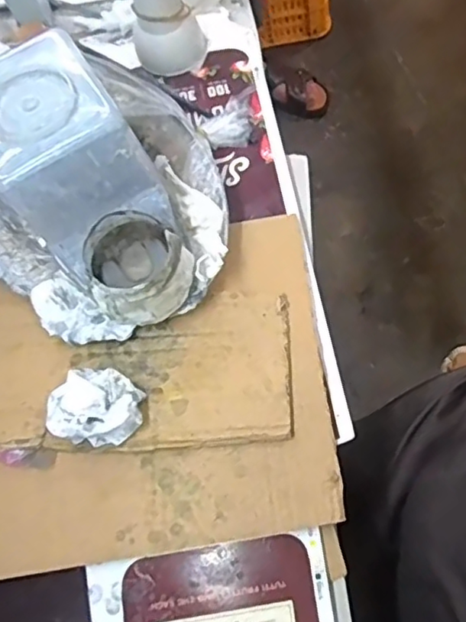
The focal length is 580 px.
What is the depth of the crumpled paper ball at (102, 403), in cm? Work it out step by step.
Edges: (48, 398), (145, 398)
Physical size ≈ 7.4 cm
Apparent size = 145 − 48 = 97 px
Distance = focal length × physical size / apparent size = 580 × 7.4 / 97 = 44.2 cm
